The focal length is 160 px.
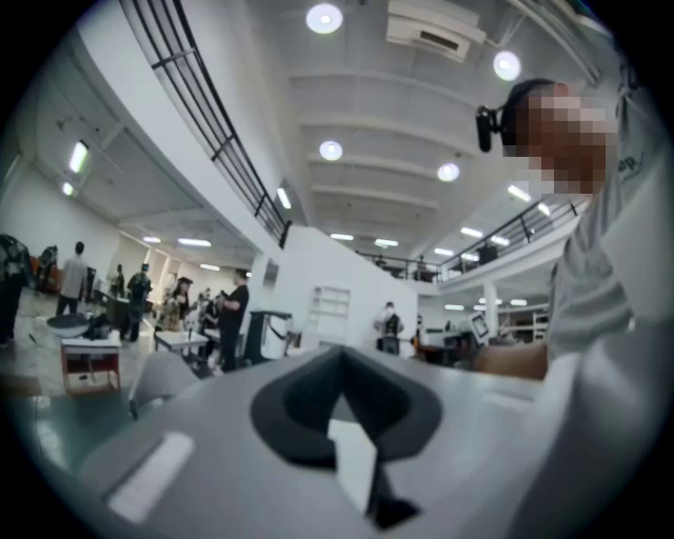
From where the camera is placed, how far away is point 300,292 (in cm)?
410.8

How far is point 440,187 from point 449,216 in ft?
3.888

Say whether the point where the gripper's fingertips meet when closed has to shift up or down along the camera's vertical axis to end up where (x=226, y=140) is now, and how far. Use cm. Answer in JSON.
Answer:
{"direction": "up", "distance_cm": 209.6}

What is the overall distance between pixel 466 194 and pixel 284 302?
22.478 feet

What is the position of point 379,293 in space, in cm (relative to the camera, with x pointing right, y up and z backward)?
(109.9, -64.0, -417.6)

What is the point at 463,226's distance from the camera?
6.183m

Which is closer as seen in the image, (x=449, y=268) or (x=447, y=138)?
(x=447, y=138)

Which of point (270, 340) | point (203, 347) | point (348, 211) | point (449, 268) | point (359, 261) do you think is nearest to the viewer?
point (203, 347)

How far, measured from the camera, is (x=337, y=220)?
8221mm

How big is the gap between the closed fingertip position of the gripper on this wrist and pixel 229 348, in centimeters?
231.5

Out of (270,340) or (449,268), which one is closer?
(270,340)

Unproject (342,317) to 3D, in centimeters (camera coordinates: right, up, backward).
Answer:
(9.8, -122.0, -392.8)

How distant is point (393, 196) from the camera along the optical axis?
612.1cm

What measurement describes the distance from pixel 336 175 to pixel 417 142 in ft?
10.296

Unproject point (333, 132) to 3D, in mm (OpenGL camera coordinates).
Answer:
(-175, 4304, -4037)

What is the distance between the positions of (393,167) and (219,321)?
20.560 ft

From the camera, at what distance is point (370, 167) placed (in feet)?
16.855

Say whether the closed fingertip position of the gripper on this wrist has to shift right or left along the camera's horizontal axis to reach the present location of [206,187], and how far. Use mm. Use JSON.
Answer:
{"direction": "left", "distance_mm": 1743}

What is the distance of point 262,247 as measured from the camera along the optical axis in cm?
334.8

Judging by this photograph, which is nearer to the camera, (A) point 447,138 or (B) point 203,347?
(B) point 203,347

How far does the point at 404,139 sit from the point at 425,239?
479.3 centimetres

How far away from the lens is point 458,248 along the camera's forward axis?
784.7cm

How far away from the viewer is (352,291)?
415.5 cm

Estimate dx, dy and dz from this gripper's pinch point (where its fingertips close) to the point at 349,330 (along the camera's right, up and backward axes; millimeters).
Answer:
(248, -1475, -3733)

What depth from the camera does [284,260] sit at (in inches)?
172.84

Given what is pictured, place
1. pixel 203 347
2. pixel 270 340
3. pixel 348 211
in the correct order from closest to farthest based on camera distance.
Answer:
pixel 203 347
pixel 270 340
pixel 348 211

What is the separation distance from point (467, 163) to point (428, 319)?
21.288 feet
